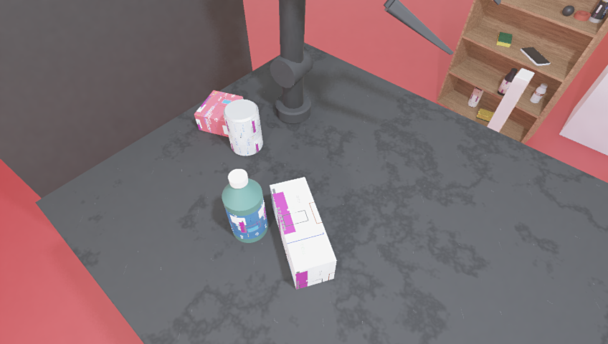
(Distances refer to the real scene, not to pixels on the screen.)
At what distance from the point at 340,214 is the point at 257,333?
26.6cm

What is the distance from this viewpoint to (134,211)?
0.692m

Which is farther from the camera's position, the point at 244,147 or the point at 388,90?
the point at 388,90

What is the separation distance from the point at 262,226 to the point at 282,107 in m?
0.338

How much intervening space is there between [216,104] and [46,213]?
0.419 meters

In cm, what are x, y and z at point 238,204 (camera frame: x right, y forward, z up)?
(-10.7, 55.6, -5.3)

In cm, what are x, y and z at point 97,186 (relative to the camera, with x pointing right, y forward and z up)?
(-44.3, 73.1, -3.1)

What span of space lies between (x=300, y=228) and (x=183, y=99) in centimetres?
84.9

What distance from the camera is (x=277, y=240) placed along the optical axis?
648 millimetres

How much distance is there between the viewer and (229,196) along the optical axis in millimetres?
559

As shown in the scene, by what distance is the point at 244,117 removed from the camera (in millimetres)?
705

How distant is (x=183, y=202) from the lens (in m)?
0.705

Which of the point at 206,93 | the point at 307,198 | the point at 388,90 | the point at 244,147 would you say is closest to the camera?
the point at 307,198

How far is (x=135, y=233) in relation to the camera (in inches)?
25.96

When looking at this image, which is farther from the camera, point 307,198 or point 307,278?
point 307,198

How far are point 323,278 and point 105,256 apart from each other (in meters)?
0.402

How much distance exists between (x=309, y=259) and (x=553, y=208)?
1.716 feet

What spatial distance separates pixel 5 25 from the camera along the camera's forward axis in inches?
29.44

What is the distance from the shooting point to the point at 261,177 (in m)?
0.746

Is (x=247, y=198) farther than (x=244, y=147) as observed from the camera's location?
No

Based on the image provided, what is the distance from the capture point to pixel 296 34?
27.09 inches

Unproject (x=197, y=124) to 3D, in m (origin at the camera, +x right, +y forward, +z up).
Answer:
(-0.258, 0.826, 0.115)

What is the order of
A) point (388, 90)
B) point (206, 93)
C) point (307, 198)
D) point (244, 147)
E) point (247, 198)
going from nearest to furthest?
1. point (247, 198)
2. point (307, 198)
3. point (244, 147)
4. point (388, 90)
5. point (206, 93)
